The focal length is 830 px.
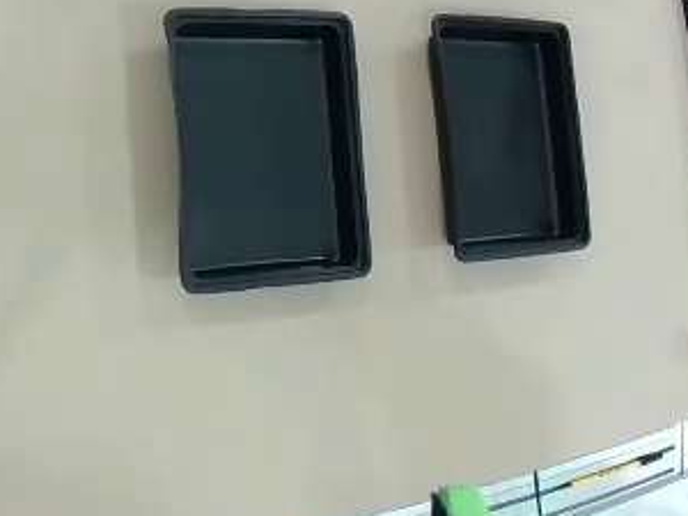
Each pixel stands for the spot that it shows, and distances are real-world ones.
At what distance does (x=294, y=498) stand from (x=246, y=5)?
365 mm

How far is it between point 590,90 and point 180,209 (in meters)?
0.400

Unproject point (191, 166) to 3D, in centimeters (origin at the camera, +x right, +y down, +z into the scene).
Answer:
(-10.4, -6.3, 55.8)

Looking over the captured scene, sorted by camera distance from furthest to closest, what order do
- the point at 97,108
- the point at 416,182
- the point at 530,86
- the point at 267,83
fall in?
the point at 530,86
the point at 416,182
the point at 267,83
the point at 97,108

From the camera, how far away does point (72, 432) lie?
0.527 meters

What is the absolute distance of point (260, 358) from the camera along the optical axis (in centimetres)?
58.6

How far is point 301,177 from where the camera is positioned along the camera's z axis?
0.597m

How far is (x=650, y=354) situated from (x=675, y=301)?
0.196 feet

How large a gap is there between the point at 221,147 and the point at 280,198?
5.7cm

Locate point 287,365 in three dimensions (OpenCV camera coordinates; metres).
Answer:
(-0.040, 0.078, 0.595)

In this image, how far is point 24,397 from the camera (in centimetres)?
51.3

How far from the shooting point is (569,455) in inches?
28.26

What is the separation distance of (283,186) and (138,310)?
13.6cm

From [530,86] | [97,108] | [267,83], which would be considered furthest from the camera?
[530,86]

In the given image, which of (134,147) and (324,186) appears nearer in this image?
(134,147)

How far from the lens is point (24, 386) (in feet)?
1.682

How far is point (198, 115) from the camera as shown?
0.561m

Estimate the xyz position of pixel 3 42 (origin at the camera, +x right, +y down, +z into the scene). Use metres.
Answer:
(-0.222, -0.145, 0.502)

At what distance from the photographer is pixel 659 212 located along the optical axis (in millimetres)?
761

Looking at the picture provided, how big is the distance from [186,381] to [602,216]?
0.399m

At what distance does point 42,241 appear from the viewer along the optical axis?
51.7 centimetres

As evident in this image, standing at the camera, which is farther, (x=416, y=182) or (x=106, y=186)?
(x=416, y=182)

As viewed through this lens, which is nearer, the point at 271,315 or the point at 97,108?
the point at 97,108
